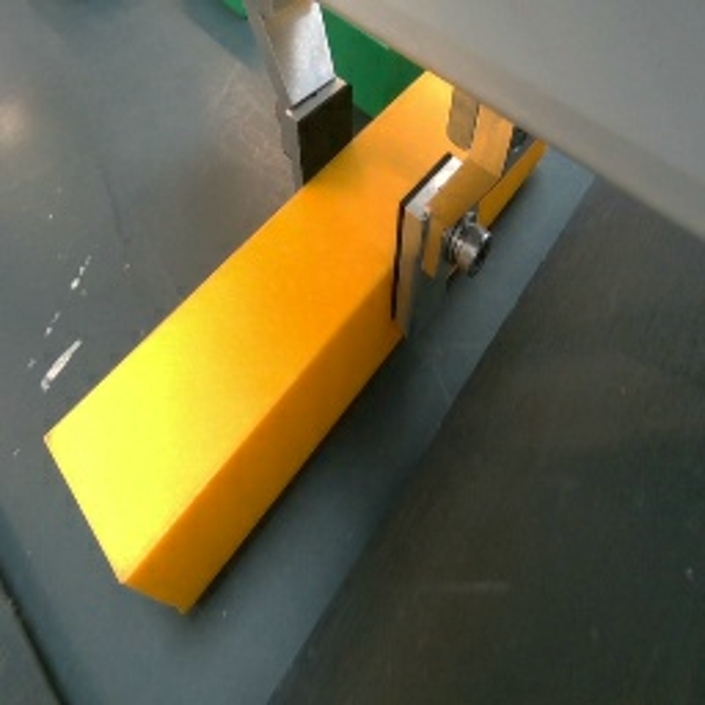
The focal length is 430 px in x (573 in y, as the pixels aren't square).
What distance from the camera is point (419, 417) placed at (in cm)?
15.1

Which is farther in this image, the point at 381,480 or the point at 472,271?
the point at 381,480

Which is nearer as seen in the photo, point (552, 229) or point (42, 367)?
point (42, 367)

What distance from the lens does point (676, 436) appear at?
87 mm

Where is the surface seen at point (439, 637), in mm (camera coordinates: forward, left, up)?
(92, -20, -46)

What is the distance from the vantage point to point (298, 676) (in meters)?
0.111

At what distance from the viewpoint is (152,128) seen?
207mm

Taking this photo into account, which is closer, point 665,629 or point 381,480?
point 665,629

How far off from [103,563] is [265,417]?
2.86 inches

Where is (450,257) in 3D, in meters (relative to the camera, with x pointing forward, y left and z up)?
(0.108, -0.027, 0.018)

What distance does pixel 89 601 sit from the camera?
0.128m

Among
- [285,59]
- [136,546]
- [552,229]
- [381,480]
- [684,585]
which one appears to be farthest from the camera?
[552,229]

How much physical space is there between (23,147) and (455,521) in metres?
0.229

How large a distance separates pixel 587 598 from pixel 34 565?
0.495ft

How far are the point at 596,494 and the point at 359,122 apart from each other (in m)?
0.161

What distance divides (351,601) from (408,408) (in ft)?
0.181

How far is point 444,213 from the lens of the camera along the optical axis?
103 mm

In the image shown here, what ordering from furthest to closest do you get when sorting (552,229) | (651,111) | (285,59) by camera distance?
(552,229)
(285,59)
(651,111)

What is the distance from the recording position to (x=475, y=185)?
0.107m

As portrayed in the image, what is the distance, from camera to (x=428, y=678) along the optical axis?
3.45 inches

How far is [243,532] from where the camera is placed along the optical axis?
0.123m

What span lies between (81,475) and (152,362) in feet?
0.084

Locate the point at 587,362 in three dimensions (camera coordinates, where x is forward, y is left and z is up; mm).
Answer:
(116, -66, -2)
